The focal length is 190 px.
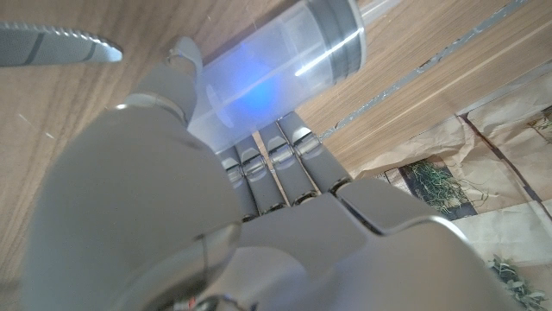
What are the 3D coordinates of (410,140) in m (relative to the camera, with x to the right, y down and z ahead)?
(0.320, -0.041, 0.442)

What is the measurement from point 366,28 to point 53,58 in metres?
0.20

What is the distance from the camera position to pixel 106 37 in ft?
0.33

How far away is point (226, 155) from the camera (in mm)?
122

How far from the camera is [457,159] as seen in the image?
0.38 m

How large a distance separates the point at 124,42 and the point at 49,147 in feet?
0.34

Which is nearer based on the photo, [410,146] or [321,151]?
[321,151]

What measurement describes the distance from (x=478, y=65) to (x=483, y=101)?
183 millimetres

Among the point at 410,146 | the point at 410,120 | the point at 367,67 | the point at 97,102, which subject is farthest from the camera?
the point at 410,146

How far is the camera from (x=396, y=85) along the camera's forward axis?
0.23 meters

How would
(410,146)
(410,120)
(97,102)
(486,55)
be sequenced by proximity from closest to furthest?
1. (97,102)
2. (486,55)
3. (410,120)
4. (410,146)

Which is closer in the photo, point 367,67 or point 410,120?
point 367,67

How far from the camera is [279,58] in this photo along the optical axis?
100 mm

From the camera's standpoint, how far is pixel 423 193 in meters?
0.40

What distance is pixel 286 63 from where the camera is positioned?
0.10 metres

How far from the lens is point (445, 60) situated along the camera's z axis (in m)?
0.22

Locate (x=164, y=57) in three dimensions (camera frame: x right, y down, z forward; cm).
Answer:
(-6.5, -5.7, 11.7)

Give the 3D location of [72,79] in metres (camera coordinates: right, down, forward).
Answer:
(-0.113, -0.042, 0.110)

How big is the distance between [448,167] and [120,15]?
524 mm

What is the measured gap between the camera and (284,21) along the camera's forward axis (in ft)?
0.32

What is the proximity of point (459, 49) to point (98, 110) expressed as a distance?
0.35 m

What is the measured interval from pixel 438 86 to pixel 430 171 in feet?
0.64

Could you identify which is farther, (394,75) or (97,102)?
(394,75)
